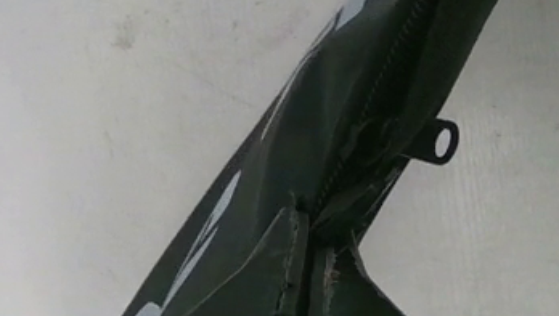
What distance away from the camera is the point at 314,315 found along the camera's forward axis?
0.091 metres

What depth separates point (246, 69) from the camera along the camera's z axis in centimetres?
37.9

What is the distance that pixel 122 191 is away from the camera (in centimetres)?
42.5

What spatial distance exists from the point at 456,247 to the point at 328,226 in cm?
25.5

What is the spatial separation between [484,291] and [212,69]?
19.1cm

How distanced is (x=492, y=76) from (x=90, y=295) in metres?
0.285

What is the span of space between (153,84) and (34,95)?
0.261 feet

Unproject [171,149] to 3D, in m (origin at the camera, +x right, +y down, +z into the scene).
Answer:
(-0.061, -0.005, 0.407)

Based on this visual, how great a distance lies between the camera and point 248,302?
96 mm

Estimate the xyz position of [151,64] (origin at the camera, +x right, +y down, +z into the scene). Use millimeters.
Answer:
(-70, -52, 397)

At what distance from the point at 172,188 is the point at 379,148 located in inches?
11.01

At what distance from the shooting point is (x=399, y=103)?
148 mm

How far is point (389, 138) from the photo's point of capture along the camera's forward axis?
0.149 m

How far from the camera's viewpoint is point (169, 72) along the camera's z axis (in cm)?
39.4

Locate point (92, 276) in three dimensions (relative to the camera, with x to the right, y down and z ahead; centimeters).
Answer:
(-11.6, 7.5, 45.0)

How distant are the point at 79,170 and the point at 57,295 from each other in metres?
0.091

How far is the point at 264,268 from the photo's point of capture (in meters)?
0.110

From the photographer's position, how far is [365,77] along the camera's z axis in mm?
142
